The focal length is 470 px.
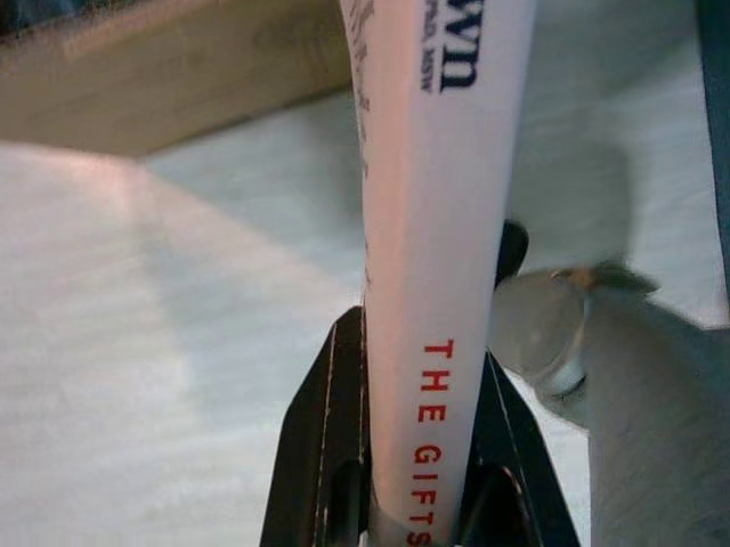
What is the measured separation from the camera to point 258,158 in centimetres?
58.6

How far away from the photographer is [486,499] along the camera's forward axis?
0.07 m

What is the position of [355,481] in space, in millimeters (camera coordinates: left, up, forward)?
(2, -29, 65)

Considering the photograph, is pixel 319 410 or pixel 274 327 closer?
pixel 319 410

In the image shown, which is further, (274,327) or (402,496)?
(274,327)

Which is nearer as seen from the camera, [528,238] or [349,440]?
[349,440]

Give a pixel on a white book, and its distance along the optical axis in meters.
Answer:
[439,229], 0.054 meters

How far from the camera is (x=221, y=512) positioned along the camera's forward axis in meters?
0.67

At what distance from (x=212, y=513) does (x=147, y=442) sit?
0.457 feet

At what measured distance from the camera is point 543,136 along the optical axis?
59.2 cm

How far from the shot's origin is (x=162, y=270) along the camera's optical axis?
61.2cm

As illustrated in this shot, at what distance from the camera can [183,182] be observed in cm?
59.5

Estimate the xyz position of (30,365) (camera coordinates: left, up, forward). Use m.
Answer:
(0.468, -0.129, 0.638)

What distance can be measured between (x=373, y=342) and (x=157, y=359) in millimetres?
645

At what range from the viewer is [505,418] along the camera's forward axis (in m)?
0.07

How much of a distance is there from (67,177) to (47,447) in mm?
382

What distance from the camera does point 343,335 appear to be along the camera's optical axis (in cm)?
8.3

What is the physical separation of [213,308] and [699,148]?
0.67 m
